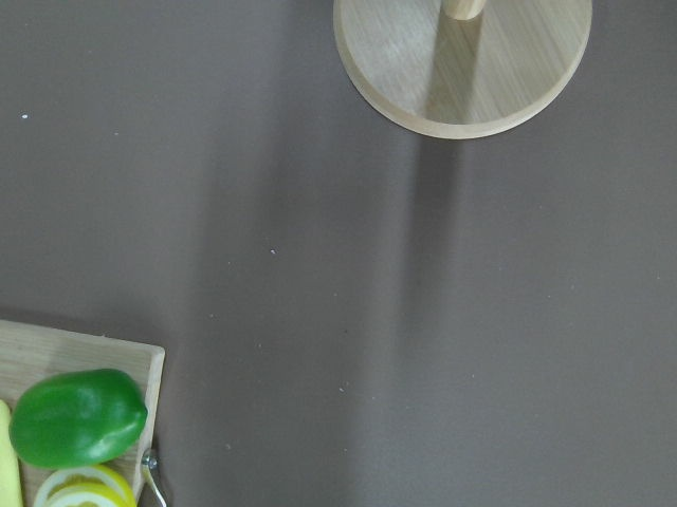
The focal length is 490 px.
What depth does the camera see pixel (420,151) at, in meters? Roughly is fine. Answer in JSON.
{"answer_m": 0.29}

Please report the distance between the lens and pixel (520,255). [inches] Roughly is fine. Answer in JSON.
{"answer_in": 11}

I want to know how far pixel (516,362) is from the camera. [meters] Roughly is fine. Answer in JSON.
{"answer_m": 0.29}

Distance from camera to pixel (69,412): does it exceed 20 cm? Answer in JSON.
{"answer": true}

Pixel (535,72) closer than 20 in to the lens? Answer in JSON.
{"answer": true}

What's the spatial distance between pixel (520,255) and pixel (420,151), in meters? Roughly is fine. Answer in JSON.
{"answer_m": 0.09}

